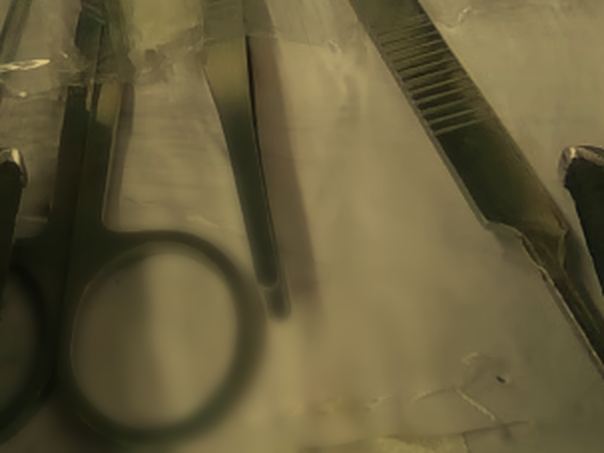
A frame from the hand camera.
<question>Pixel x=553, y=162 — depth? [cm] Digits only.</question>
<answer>11.0</answer>
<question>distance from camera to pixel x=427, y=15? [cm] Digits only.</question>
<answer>12.4</answer>
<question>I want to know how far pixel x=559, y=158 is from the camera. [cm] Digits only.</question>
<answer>11.0</answer>
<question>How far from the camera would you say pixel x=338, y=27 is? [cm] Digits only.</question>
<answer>12.3</answer>
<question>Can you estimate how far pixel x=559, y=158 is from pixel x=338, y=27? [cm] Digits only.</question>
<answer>3.9</answer>
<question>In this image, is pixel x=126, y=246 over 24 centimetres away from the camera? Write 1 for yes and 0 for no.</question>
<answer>0</answer>
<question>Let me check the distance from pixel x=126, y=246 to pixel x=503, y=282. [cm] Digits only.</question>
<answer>4.7</answer>
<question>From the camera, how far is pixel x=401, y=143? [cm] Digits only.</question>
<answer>11.1</answer>
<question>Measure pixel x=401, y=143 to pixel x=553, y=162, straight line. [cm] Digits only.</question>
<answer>2.1</answer>
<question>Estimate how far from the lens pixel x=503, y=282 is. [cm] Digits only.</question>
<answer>10.0</answer>
